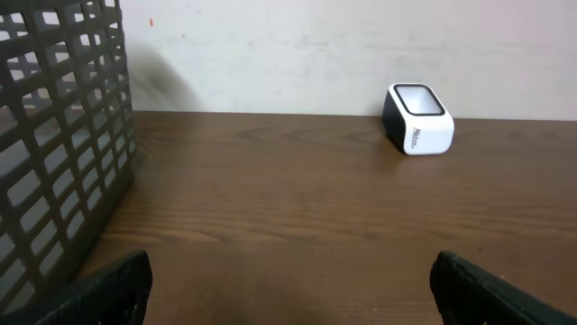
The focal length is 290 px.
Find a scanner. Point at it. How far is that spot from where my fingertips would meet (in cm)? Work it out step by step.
Where the fingertips would meet: at (288, 267), depth ≈ 9.5 cm
Scanner: at (419, 121), depth ≈ 46.7 cm
Ahead = object depth - fingertip depth = 46.7 - 9.5 = 37.2 cm
Right of the fingertips ≈ 20.7 cm
Down from the fingertips ≈ -10.1 cm
Distance = sqrt(ahead^2 + right^2 + down^2) = sqrt(37.2^2 + 20.7^2 + (-10.1)^2) = 43.8 cm
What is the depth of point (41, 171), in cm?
20.5
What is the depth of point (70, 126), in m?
0.238
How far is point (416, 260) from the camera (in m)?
0.308
